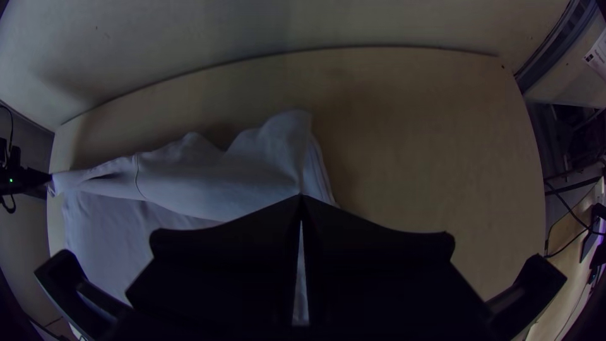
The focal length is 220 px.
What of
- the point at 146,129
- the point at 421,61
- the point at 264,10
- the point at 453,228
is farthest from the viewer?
the point at 146,129

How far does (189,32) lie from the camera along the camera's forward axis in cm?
23.2

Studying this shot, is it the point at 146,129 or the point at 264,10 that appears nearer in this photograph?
the point at 264,10

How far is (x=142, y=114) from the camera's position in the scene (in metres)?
0.276

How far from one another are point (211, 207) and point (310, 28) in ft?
0.766

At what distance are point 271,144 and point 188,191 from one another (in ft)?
0.307

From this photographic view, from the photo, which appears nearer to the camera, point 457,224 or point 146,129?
point 457,224

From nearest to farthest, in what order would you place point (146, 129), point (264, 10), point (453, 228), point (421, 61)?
1. point (453, 228)
2. point (264, 10)
3. point (421, 61)
4. point (146, 129)

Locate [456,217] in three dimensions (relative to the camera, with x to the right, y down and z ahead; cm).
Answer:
(16.6, 7.9, 18.0)

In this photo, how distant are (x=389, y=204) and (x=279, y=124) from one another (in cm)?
13.1

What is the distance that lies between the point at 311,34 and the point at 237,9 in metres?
0.099

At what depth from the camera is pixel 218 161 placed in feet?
0.677

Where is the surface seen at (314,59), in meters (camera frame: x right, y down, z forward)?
(0.016, -0.106, 0.259)

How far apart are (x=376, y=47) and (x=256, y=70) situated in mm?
162

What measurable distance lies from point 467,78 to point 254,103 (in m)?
0.287

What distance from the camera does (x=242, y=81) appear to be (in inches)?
10.34

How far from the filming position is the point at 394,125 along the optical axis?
22.0 cm

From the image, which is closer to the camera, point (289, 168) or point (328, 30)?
point (289, 168)

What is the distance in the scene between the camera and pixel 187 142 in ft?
0.687

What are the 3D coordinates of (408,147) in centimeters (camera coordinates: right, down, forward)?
(11.3, 0.4, 21.1)

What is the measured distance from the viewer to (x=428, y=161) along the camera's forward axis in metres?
0.203

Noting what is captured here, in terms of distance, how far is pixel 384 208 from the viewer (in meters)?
0.197

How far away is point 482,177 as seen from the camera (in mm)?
186
